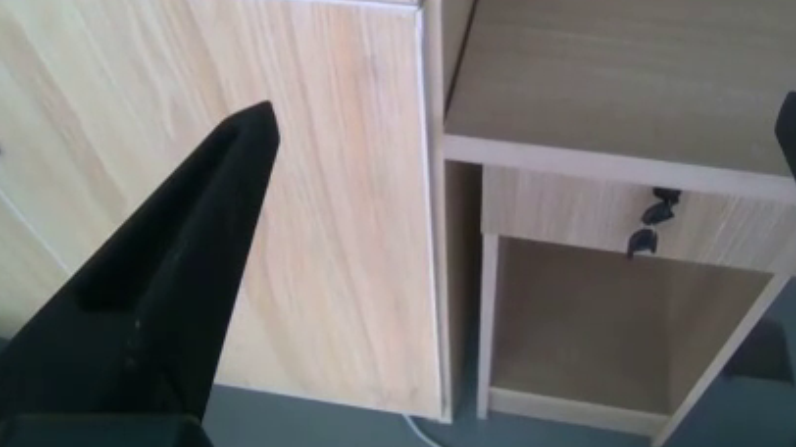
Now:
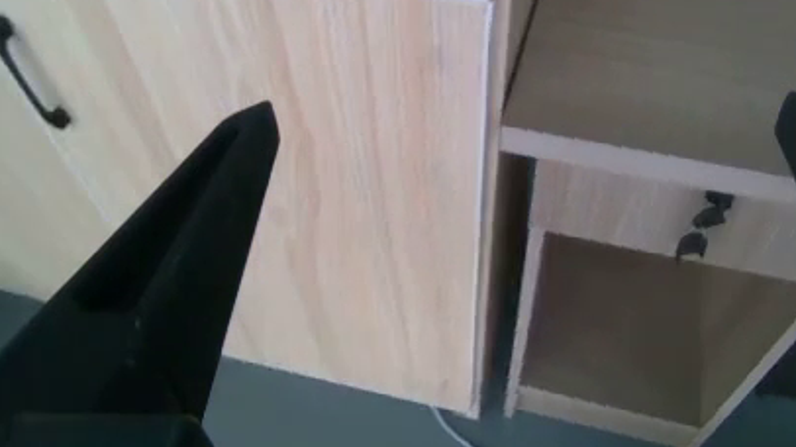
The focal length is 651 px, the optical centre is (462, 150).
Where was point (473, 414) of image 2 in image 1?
[446, 419]
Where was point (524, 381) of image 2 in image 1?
[494, 383]
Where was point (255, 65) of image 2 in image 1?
[186, 85]
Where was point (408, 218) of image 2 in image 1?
[360, 231]
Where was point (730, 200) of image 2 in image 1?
[677, 195]
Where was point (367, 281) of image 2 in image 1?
[325, 296]
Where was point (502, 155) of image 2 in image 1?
[448, 164]
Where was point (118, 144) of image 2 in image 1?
[53, 173]
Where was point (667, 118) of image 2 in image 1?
[610, 116]
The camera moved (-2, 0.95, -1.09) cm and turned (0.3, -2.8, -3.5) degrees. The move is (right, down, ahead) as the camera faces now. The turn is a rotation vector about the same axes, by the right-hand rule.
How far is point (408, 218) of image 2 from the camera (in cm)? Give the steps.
In image 1: (360, 231)
Lens distortion: small
With the camera's turn undone = (360, 231) rotated by (-0.3, 2.8, 3.5) degrees = (387, 229)
Shift in x = 387 - 408 = -21 px
Pixels from centre = 387 - 462 = -75 px
Depth = (focal length × move right - pixels from centre × move ahead) / shift = (651 × (-2) - (-75) × (-1.09)) / (-21) = (-1302 - 81.75) / (-21) = -1383.75 / (-21) = 65.9 cm
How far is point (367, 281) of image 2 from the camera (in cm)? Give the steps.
In image 1: (325, 296)
Lens distortion: small
With the camera's turn undone = (325, 296) rotated by (-0.3, 2.8, 3.5) degrees = (349, 291)
Shift in x = 349 - 367 = -18 px
Pixels from centre = 349 - 462 = -113 px
Depth = (focal length × move right - pixels from centre × move ahead) / shift = (651 × (-2) - (-113) × (-1.09)) / (-18) = (-1302 - 123.17) / (-18) = -1425.17 / (-18) = 79.2 cm
